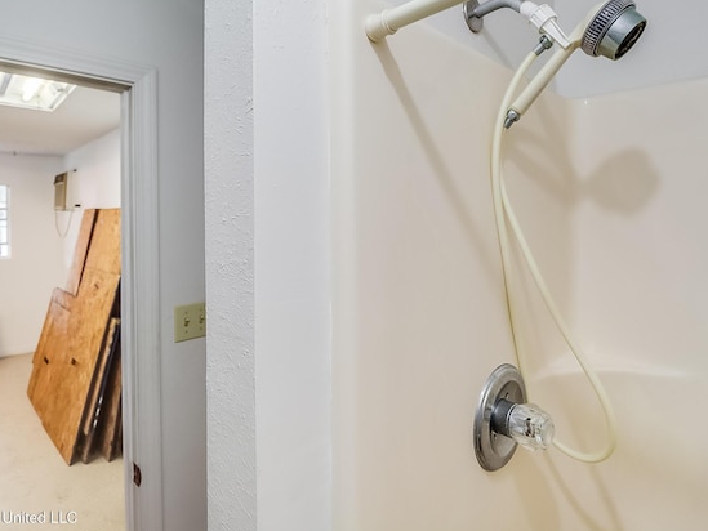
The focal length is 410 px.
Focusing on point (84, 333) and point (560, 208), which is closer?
point (560, 208)

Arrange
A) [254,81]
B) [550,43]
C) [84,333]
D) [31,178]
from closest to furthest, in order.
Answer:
[254,81]
[550,43]
[84,333]
[31,178]

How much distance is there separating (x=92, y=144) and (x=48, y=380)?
2089mm

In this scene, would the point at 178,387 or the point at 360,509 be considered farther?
the point at 178,387

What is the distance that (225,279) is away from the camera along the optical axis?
50cm

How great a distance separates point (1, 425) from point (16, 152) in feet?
9.34

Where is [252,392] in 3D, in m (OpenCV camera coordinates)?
(-0.11, 0.14, 0.46)

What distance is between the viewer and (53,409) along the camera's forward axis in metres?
2.83

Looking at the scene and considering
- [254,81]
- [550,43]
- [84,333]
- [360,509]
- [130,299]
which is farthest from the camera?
[84,333]

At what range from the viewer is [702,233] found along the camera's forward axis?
0.87 metres

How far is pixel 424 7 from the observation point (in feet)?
1.58

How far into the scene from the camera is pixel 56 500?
2.17 metres

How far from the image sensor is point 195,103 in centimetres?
128

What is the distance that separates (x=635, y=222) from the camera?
38.3 inches

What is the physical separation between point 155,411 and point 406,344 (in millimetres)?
942

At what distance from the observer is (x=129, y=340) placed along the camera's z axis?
1.22m

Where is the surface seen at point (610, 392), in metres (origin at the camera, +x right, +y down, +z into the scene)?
(0.61, 0.30, 0.93)

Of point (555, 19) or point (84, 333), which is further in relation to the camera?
point (84, 333)

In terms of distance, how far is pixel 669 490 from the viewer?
85 centimetres

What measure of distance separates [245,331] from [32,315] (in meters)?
5.30

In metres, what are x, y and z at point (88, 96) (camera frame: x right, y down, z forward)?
(-1.55, -0.99, 2.49)

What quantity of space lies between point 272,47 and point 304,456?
49cm

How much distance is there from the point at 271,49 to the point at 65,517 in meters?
2.52
